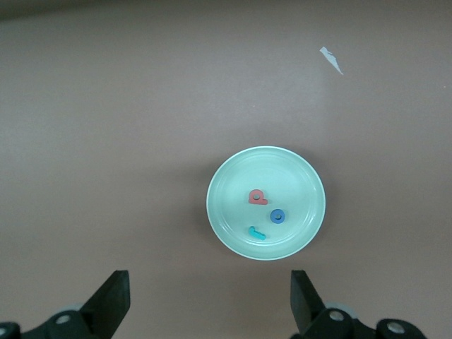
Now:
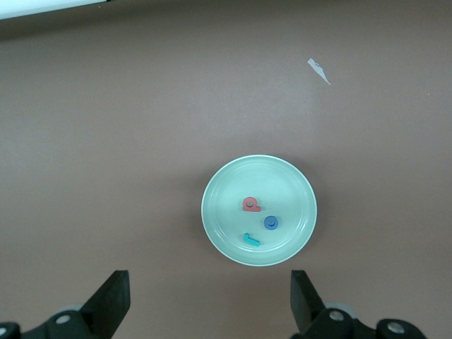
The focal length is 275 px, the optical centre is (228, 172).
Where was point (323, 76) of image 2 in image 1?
[335, 66]
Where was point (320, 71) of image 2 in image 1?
[332, 60]
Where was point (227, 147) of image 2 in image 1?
[234, 138]
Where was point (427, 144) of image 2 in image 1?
[440, 138]
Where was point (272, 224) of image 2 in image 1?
[279, 218]
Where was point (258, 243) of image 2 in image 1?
[264, 236]
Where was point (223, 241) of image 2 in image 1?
[228, 235]
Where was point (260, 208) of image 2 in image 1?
[267, 201]
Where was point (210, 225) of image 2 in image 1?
[215, 218]
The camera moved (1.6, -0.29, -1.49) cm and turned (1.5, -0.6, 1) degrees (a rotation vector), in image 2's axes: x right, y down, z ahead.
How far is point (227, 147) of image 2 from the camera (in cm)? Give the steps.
In image 1: (234, 138)
Lens distortion: small
Corrected for the turn = (234, 138) rotated by (-1.5, 0.6, -1) degrees = (236, 145)
Parallax in x = 236 - 227 = 9 px, too small to triangulate
Estimated depth: about 48.6 cm
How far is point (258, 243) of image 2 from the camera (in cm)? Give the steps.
In image 1: (264, 236)
Lens distortion: small
Corrected for the turn = (264, 236) rotated by (-1.5, 0.6, -1) degrees = (268, 243)
Parallax in x = 268 - 258 = 10 px
Pixels from centre = 268 - 228 = 40 px
Depth = (focal length * move right - pixels from centre * move ahead) / parallax = (275 * 1.6 - 40 * (-1.49)) / 10 = (440 - (-59.6)) / 10 = 499.6 / 10 = 50.0 cm
